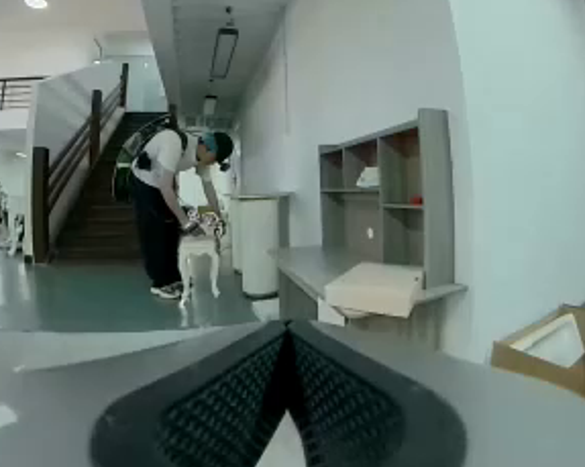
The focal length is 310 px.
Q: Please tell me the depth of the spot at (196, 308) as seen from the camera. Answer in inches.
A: 81.6 inches
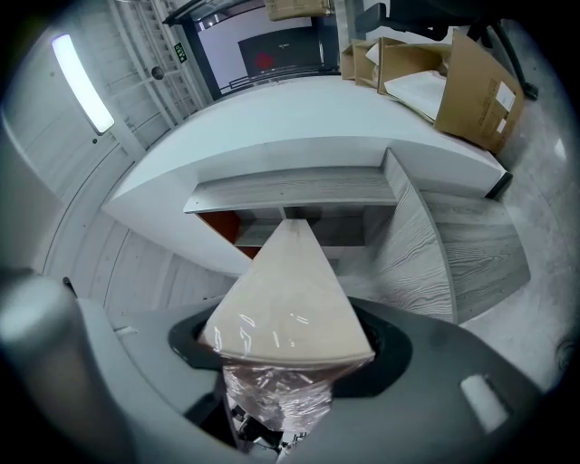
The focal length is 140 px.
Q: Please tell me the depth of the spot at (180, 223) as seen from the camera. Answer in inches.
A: 28.7 inches
